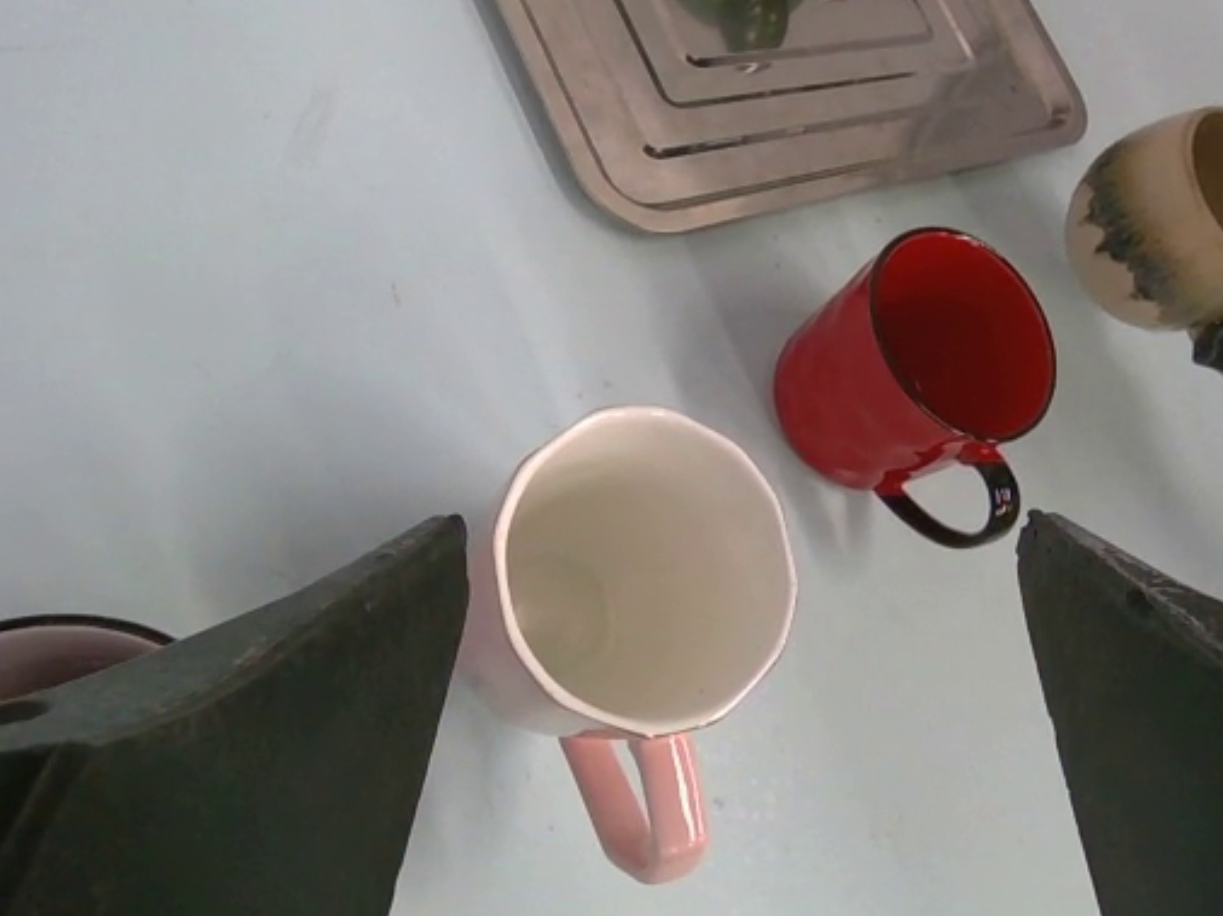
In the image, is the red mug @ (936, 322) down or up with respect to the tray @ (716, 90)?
down
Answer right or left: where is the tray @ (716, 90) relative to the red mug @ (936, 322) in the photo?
left
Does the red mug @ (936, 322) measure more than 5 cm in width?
yes
